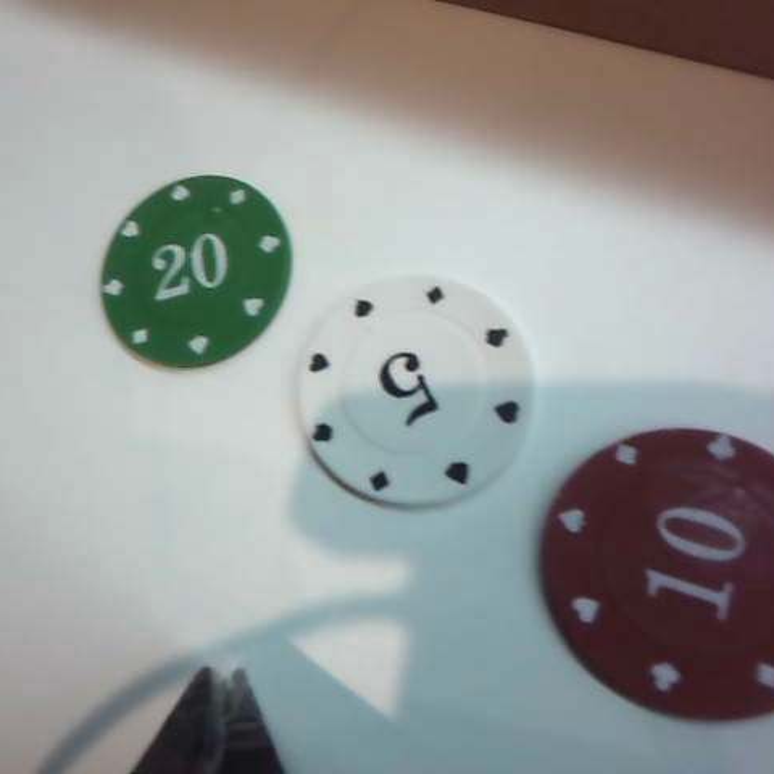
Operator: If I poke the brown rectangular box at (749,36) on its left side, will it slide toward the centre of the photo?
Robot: no
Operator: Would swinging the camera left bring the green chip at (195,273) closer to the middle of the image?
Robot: yes
